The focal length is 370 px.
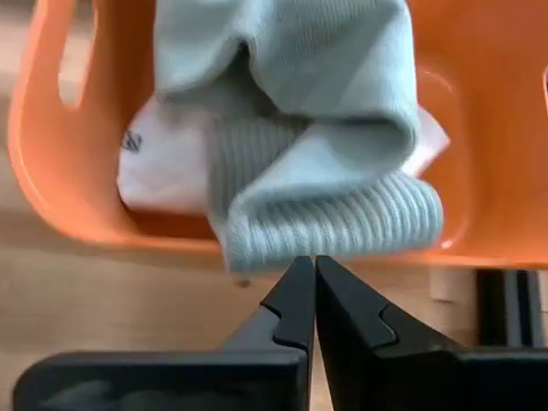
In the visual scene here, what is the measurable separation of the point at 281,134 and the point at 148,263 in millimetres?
86

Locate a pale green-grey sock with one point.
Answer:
(304, 126)

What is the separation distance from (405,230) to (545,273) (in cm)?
11.4

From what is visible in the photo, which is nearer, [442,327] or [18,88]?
[18,88]

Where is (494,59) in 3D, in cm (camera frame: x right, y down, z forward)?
(11.1, -7.3, 18.2)

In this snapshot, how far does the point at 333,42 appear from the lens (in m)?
0.140

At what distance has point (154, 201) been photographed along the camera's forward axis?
16.8cm

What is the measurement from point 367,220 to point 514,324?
10.4 centimetres

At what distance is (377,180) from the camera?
0.418 feet

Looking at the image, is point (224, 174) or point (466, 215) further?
point (466, 215)

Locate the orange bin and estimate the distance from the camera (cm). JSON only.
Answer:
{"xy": [505, 171], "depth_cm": 17.8}

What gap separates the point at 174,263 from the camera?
0.580ft

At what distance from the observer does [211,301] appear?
6.86 inches

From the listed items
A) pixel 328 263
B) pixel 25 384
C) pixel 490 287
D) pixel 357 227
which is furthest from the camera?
pixel 490 287

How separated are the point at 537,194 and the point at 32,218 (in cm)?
23.0

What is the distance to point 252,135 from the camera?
0.160 meters

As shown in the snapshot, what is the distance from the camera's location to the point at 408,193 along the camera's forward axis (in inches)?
5.09

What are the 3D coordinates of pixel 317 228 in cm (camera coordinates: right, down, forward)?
(1.5, 0.8, 12.5)

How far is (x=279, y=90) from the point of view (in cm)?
14.6
